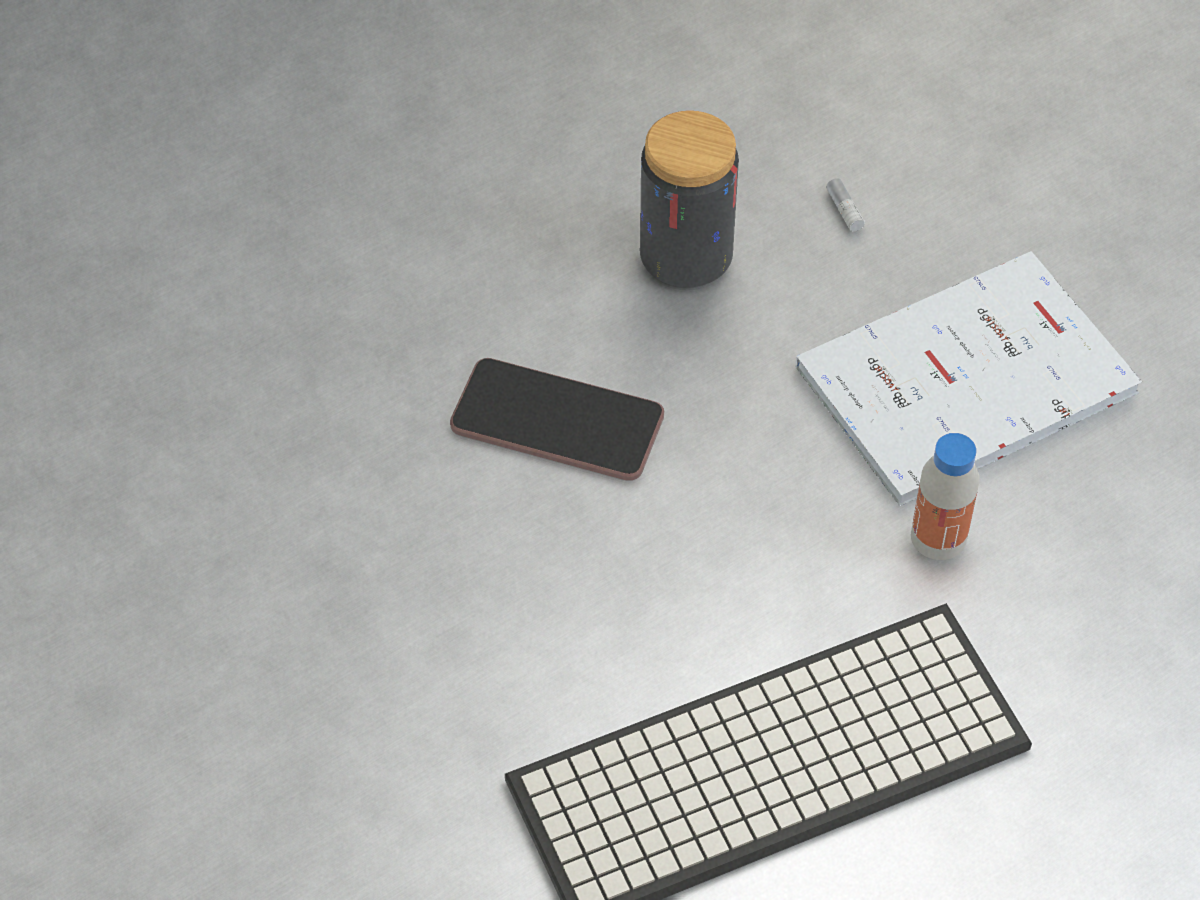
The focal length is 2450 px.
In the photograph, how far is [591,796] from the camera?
173.6 cm

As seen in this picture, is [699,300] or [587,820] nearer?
[587,820]

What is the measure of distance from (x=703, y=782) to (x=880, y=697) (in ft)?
0.48

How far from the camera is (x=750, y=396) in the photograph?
1963 millimetres

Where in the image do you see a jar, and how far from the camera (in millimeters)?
(688, 198), 1931 millimeters

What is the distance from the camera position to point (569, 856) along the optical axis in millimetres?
1709

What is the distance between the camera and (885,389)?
194.7 cm

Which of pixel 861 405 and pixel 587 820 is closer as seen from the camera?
pixel 587 820

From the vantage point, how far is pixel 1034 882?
1.71 metres

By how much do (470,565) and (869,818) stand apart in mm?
362

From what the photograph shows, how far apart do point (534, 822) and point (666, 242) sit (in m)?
0.51

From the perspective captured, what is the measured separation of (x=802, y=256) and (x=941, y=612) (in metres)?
0.37

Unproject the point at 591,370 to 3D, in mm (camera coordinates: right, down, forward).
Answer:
(-7, -64, 1979)

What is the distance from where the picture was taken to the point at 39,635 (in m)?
1.83

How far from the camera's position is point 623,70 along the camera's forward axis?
7.130 ft

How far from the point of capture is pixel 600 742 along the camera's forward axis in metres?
1.76

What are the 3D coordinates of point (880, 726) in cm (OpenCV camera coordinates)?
(20.3, 20.0, 176.8)

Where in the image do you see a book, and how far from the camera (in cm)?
[967, 372], 195.6 cm
